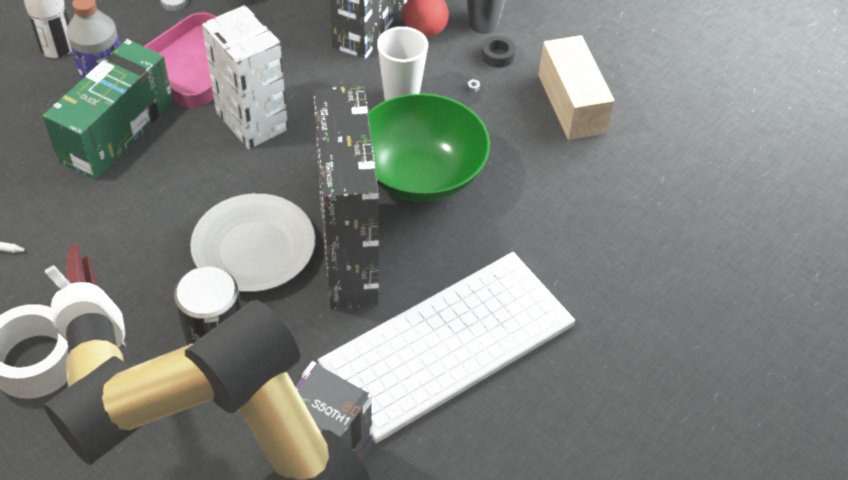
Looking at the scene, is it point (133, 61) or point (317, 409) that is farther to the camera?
point (133, 61)

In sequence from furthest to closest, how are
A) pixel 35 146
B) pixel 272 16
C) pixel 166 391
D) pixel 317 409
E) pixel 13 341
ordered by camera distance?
pixel 272 16
pixel 35 146
pixel 13 341
pixel 317 409
pixel 166 391

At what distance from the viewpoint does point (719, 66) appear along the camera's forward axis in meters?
1.729

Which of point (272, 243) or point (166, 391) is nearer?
point (166, 391)

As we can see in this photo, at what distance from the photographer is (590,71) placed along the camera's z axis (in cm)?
161.5

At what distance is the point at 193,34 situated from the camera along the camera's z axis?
1.730 metres

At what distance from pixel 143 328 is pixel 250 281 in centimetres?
14.5

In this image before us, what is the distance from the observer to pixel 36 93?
1.646 metres

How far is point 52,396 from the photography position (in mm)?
1340

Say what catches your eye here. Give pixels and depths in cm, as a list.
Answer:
- can (205, 301): 129.8 cm
- box (347, 196): 125.7 cm

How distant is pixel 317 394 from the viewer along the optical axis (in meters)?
1.211

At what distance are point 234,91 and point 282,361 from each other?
24.39 inches

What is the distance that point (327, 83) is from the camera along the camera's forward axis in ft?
5.507

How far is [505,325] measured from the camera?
1403mm

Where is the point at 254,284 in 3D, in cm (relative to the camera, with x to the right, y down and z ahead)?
(-21.7, 5.7, 143.2)

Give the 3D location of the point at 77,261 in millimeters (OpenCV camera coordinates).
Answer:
(-373, 23, 1206)

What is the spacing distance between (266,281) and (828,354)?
28.29 inches

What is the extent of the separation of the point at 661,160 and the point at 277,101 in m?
0.552
